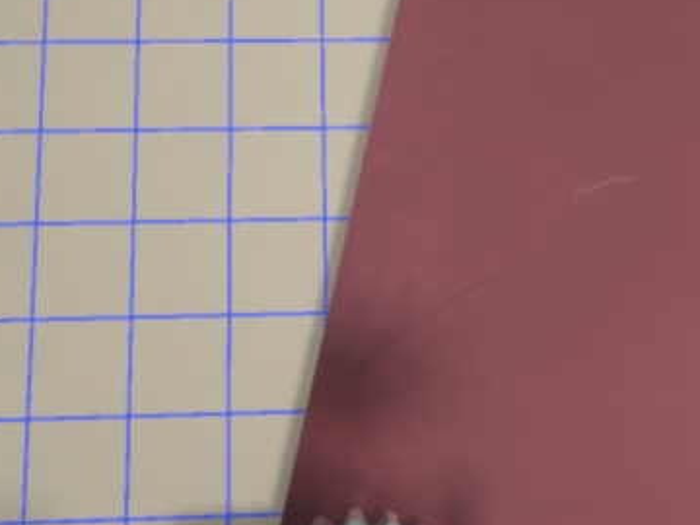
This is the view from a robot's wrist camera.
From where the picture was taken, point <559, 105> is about 18.3 centimetres away.
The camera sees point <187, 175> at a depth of 18.3 centimetres.
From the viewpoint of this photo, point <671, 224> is 17.9 centimetres away.
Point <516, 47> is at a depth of 18.5 centimetres.
